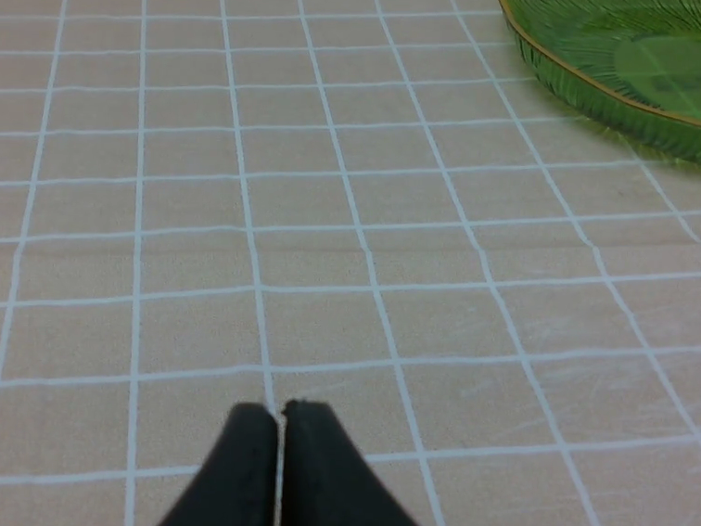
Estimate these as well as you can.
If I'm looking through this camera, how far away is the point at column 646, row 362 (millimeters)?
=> around 335 mm
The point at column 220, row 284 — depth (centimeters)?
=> around 34.3 cm
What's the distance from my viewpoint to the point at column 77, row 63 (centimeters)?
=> around 46.6 cm
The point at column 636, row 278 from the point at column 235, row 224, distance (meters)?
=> around 0.174 m
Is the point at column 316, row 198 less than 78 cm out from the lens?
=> yes
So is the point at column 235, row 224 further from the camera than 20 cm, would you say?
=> yes
